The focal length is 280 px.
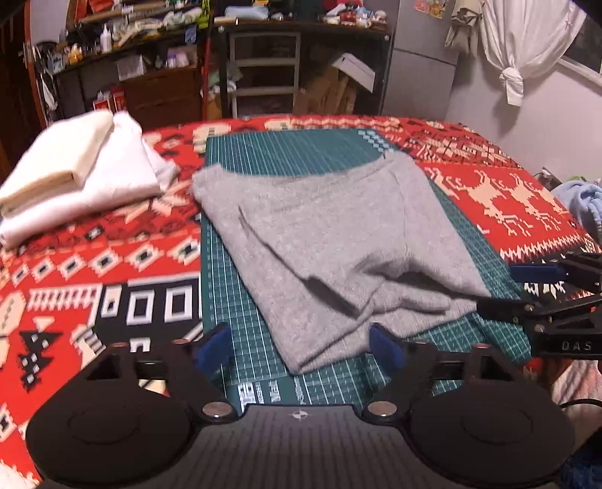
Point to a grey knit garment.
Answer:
(320, 245)

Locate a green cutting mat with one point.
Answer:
(241, 301)

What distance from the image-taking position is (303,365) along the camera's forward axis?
16.8 centimetres

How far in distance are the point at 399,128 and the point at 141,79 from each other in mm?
1549

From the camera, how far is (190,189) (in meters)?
0.304

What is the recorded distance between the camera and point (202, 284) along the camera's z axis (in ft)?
0.695

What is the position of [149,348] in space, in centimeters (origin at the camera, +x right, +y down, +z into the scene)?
(-10.8, 6.1, 17.2)

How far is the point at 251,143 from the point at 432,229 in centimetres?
28.8

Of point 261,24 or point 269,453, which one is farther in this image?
point 261,24

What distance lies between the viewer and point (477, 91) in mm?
1268

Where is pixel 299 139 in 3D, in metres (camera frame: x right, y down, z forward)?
(-0.003, -0.191, 0.411)

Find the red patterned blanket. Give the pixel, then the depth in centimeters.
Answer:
(94, 271), 21.1 centimeters

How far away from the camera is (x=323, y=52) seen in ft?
4.562

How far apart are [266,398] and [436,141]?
531 millimetres

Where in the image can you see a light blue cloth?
(583,203)

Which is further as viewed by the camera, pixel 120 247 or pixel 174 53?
pixel 174 53

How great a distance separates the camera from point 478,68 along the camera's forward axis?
1174 millimetres

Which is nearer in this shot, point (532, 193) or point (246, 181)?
point (246, 181)

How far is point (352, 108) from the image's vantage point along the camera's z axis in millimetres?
1594

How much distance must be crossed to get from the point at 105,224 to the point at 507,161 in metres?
0.726

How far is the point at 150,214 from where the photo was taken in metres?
0.271
